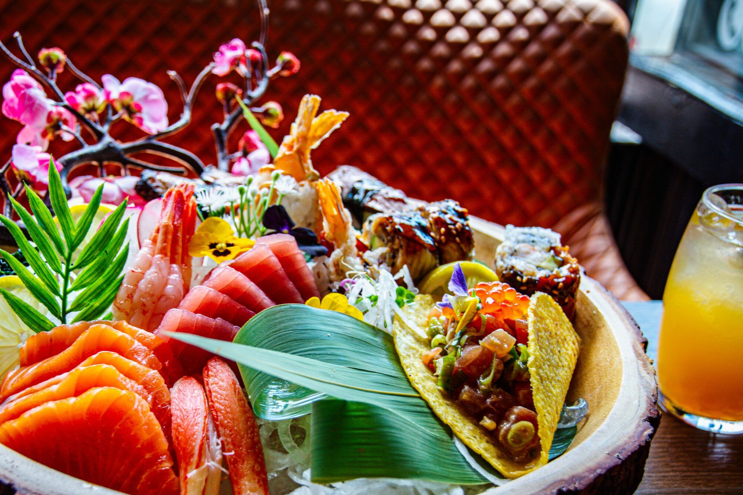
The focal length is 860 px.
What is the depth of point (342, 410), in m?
0.342
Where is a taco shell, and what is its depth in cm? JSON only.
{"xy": [542, 378], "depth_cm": 39.7}
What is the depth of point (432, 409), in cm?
38.9
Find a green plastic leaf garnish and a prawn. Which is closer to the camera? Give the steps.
Green plastic leaf garnish: pixel (358, 389), depth: about 35.4 cm
Prawn: pixel (160, 264), depth: about 45.1 cm
Compare the depths: 35.4 < 45.1
Closer: green plastic leaf garnish
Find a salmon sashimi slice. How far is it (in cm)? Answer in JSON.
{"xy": [98, 442], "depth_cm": 35.4}
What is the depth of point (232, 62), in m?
0.606
